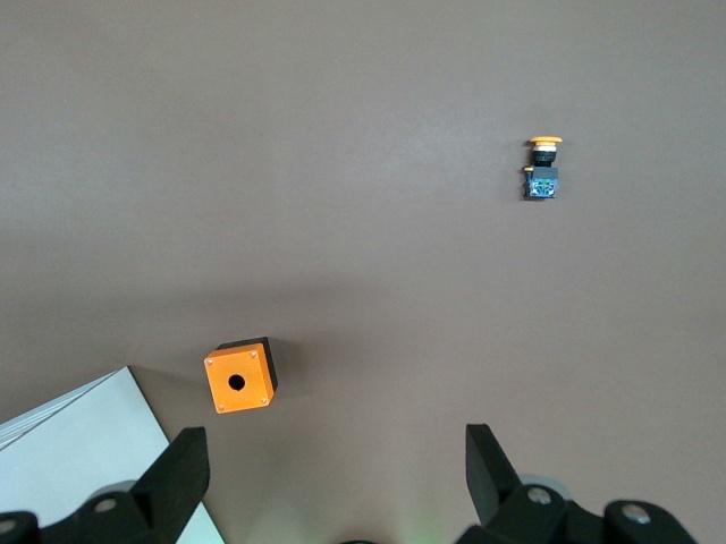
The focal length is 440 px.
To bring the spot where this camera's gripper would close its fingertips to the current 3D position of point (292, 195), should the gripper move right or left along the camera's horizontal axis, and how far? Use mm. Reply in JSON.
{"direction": "left", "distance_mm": 89}

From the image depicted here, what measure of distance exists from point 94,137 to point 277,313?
1.124ft

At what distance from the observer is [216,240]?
0.61 meters

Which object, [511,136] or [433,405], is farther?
[433,405]

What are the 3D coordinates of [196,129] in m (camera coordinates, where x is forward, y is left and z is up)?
(0.585, 0.226, 0.193)

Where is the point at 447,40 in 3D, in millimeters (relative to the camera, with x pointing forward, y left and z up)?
(562, -106, 301)

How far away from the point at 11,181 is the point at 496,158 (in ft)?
2.17

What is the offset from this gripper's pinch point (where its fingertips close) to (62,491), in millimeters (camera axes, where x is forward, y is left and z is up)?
(290, 305, -167)

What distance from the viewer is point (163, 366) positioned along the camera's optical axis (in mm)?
635

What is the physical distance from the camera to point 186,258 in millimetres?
612

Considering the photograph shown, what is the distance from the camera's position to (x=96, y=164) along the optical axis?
0.59 metres

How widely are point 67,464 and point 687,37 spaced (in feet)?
2.94

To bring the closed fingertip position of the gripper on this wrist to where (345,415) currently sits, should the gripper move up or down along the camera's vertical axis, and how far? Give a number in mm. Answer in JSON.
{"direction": "down", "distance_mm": 148}

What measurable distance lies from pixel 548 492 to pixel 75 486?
54.0 cm

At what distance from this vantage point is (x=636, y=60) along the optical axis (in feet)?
1.84

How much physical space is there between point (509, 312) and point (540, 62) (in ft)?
1.09

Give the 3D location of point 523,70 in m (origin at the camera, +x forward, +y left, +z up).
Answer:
(0.566, -0.205, 0.264)

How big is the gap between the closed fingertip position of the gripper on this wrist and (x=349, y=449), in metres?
0.53

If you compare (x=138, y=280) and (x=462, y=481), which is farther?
(x=462, y=481)

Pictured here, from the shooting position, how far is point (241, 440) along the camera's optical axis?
0.65 meters

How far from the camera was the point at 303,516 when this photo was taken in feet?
2.20

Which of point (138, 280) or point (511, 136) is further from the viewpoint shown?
point (138, 280)

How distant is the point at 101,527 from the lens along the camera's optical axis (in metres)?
0.10

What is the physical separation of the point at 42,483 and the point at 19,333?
29.1cm

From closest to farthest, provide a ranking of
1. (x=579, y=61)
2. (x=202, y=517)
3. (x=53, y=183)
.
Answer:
1. (x=579, y=61)
2. (x=53, y=183)
3. (x=202, y=517)

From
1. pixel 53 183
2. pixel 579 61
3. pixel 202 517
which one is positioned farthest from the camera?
pixel 202 517

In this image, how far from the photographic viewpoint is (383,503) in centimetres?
66.5
